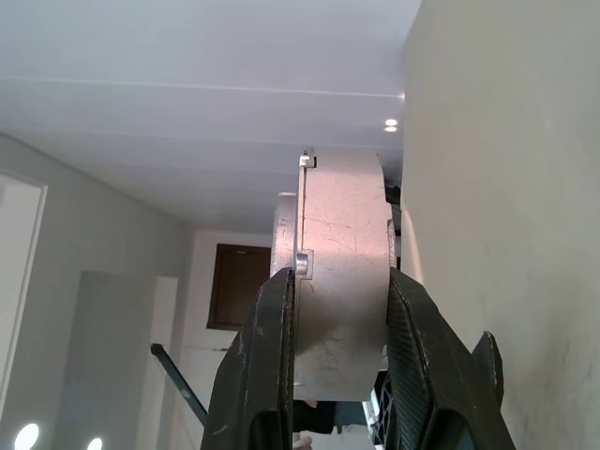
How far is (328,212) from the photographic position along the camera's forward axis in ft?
0.33

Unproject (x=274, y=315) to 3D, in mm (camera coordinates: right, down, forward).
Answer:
(-4, 19, 77)

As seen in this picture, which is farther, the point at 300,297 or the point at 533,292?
the point at 533,292

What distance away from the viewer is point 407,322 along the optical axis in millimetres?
77

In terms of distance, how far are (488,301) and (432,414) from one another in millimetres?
343

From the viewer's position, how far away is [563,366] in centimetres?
23.8

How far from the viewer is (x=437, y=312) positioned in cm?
7.9

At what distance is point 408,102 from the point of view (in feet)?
2.89

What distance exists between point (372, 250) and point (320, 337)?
26 millimetres

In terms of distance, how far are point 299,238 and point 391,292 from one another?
0.086ft

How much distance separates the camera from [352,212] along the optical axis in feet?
0.33

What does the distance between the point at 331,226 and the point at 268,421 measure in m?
0.05

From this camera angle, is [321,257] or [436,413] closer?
[436,413]

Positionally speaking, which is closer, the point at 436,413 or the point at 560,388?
the point at 436,413

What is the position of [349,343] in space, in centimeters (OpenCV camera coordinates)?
(1.4, 3.1, 9.6)

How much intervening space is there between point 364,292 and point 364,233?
1.5cm

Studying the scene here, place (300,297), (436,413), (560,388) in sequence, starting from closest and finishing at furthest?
(436,413), (300,297), (560,388)

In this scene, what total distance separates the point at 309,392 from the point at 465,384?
0.05m

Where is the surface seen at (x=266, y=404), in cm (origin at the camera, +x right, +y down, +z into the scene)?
(-0.5, 3.0, 6.1)

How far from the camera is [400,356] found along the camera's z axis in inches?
3.11

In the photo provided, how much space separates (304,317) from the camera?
0.09 m

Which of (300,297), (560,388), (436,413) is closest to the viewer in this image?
(436,413)

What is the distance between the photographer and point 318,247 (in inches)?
3.71
